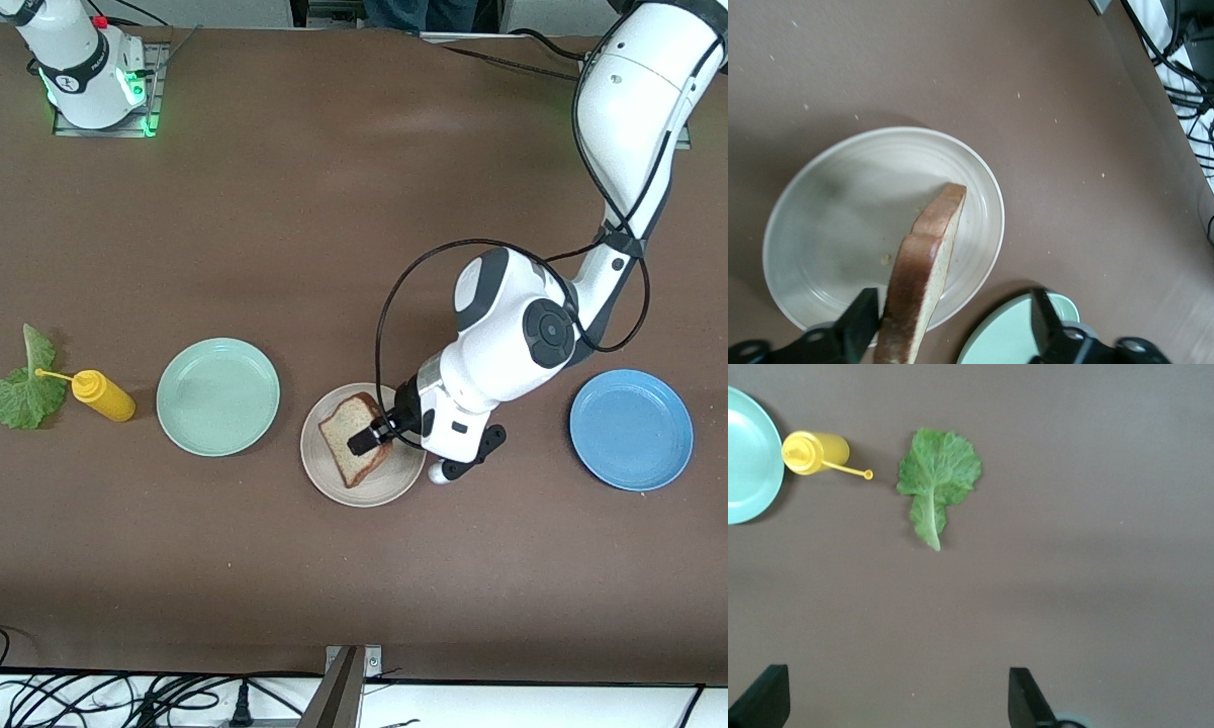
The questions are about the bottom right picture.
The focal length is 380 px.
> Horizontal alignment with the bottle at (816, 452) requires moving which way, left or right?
Left.
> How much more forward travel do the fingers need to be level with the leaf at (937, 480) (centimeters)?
39.3 centimeters.
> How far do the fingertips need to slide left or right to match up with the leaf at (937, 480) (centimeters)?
Right: 2.8 centimeters.
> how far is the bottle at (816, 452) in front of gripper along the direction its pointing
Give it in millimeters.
266 millimeters.
